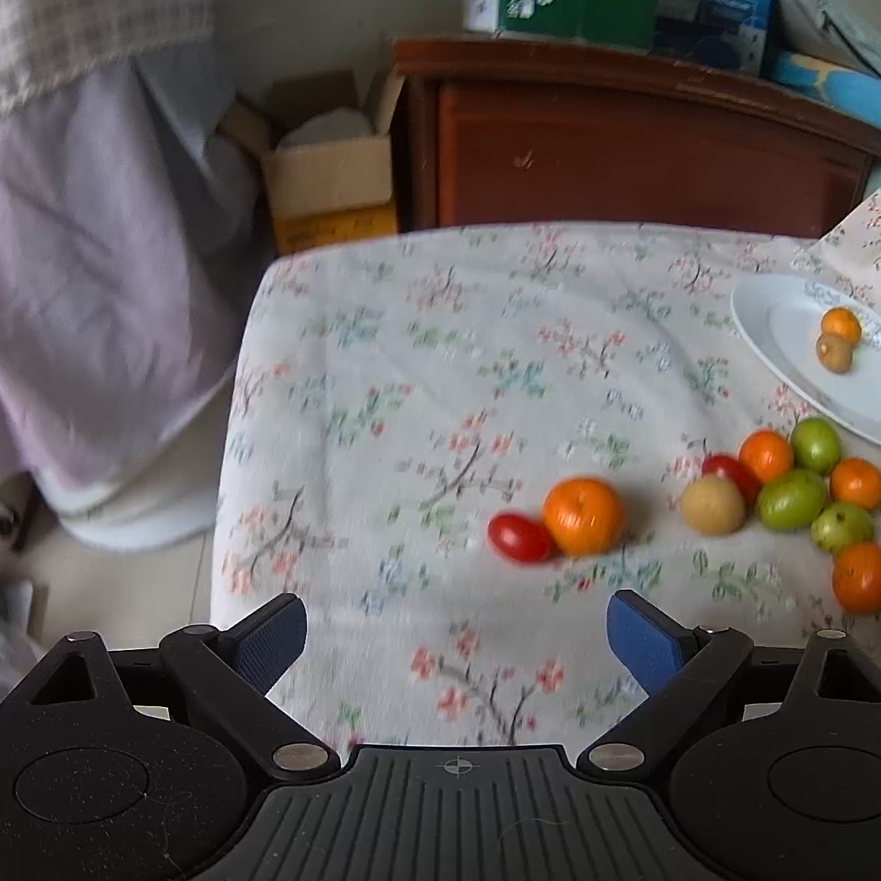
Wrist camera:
Operator: If the glossy orange fruit located at (x=857, y=481) must end up exactly halfway across the photo, which way does it travel, right or left?
[a] left [b] right
Robot: [a]
Operator: In a mirror-image copy of this photo, is the red tomato located at (x=516, y=536) to the right or left of the glossy orange fruit located at (x=857, y=481)?
[a] right [b] left
Robot: [a]
